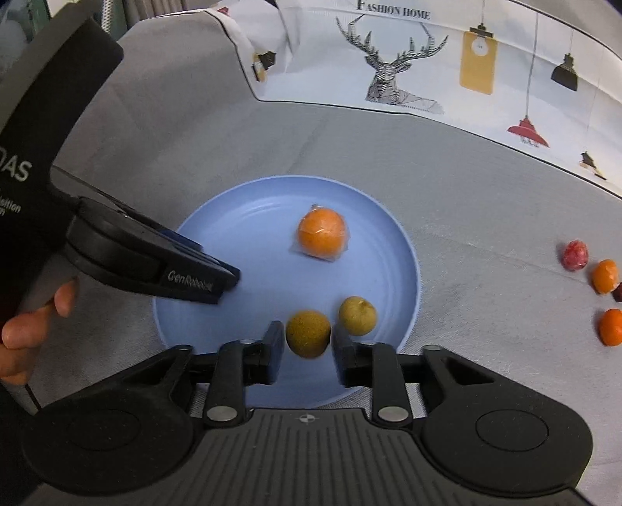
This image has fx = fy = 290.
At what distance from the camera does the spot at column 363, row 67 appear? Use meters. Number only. 0.413
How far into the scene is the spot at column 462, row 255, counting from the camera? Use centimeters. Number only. 23.3
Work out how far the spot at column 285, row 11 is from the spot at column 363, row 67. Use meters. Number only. 0.177
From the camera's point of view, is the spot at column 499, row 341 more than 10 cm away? yes
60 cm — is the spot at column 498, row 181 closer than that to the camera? yes
